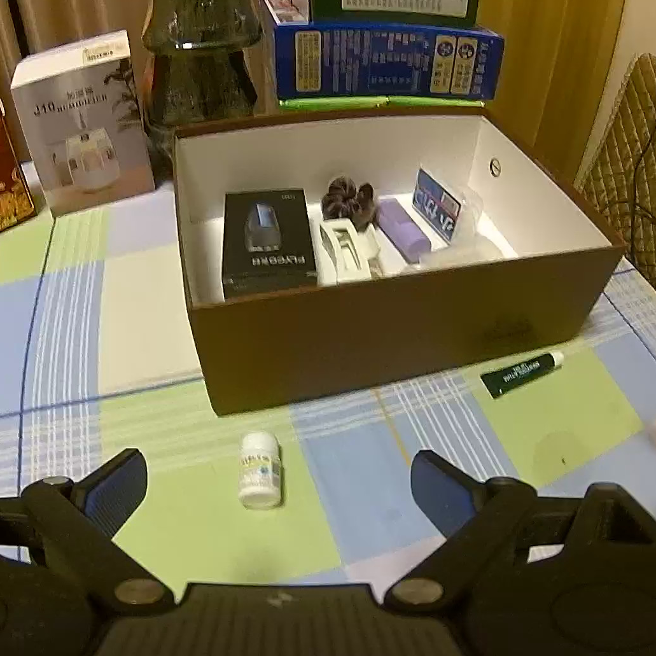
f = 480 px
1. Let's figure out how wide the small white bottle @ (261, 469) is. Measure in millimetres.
approx. 28 millimetres
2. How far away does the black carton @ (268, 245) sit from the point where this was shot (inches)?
approx. 16.0 inches
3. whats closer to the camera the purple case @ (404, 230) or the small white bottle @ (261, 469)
the small white bottle
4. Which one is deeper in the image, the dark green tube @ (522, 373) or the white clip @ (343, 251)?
the white clip
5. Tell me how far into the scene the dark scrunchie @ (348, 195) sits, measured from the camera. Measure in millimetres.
approx. 485 millimetres
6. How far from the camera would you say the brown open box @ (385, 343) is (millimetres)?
approx. 325 millimetres
